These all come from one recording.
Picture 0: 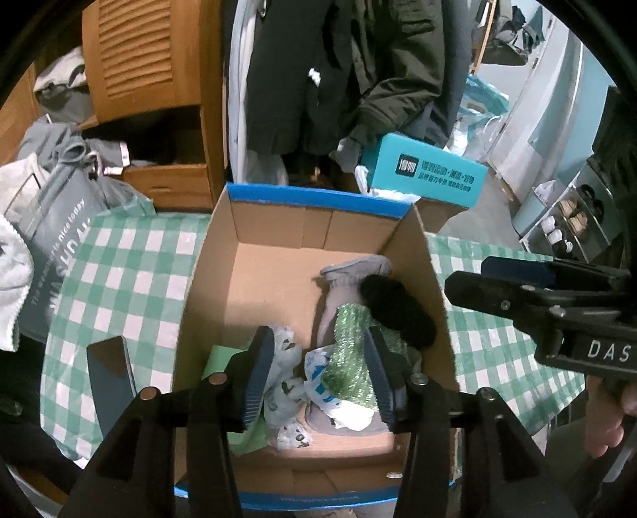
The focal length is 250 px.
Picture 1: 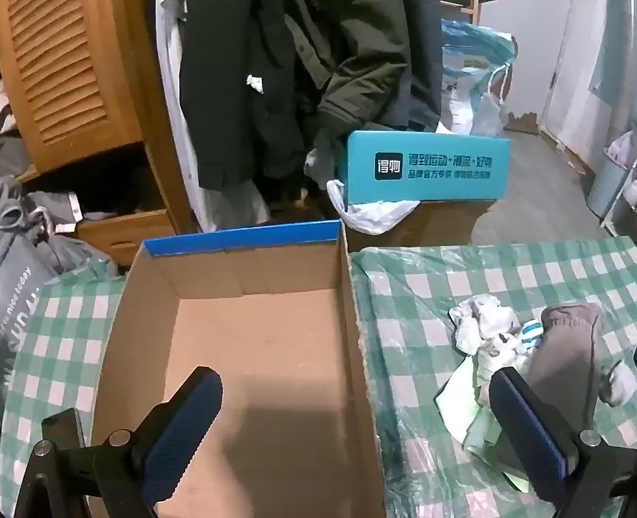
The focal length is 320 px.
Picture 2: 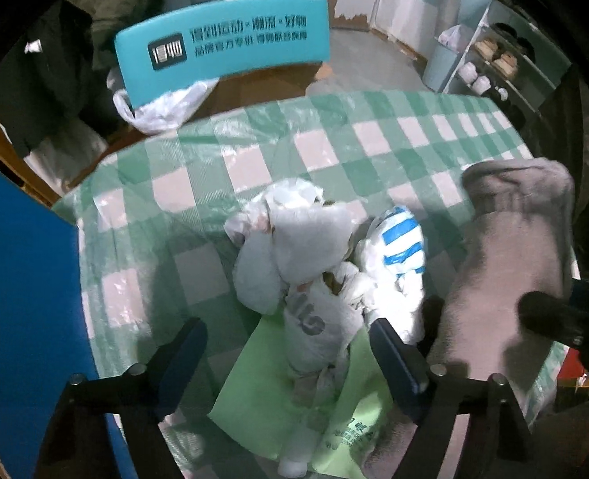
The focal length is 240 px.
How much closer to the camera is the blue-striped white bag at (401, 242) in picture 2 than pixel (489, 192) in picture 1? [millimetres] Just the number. 472
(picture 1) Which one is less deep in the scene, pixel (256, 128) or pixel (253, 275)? pixel (253, 275)
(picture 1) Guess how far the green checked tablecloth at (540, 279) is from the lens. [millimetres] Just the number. 398
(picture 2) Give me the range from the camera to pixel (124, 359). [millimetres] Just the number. 108
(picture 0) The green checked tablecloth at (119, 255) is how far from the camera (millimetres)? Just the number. 300
